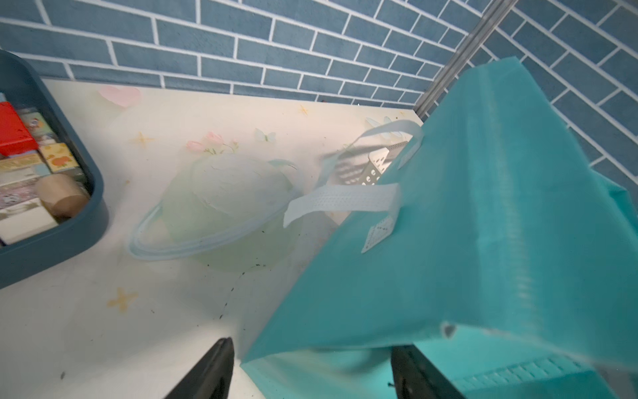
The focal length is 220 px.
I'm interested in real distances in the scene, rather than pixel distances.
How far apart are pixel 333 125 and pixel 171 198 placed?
14.88 inches

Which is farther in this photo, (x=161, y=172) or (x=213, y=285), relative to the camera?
(x=161, y=172)

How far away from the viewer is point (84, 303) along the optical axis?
0.215 metres

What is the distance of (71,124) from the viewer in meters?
0.298

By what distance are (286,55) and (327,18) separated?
102 mm

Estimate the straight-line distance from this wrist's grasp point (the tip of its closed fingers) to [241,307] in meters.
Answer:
0.196

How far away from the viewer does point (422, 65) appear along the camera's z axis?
2.147 ft

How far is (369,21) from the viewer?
48.0 centimetres

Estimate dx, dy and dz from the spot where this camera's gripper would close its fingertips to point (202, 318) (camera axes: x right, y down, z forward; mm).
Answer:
(-119, 57, 149)

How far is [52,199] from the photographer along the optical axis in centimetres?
20.9

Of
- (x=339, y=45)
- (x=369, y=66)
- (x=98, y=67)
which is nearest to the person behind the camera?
(x=98, y=67)

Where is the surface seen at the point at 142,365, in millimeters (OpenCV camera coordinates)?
(-159, 133, 208)

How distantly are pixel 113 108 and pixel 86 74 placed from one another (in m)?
0.090

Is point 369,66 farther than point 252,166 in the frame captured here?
Yes

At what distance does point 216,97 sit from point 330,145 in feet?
0.797

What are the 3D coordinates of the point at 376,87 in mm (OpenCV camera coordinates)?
(189, -342, 645)

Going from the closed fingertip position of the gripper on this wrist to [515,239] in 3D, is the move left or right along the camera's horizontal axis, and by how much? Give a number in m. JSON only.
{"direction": "right", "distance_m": 0.062}

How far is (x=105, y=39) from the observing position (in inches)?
13.19

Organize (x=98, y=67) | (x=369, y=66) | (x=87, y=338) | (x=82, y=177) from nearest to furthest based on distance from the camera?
(x=87, y=338) → (x=82, y=177) → (x=98, y=67) → (x=369, y=66)

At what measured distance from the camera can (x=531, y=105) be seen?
4.19 inches

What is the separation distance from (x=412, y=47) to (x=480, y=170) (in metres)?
0.663

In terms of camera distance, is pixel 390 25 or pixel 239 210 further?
pixel 390 25

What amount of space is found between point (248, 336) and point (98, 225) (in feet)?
0.616

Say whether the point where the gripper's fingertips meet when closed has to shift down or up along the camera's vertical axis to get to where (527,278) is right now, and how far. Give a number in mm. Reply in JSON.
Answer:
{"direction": "up", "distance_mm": 34}

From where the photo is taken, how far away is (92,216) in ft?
0.676

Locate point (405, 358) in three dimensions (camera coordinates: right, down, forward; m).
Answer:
(0.033, 0.047, 0.078)

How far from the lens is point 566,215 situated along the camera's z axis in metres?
0.068
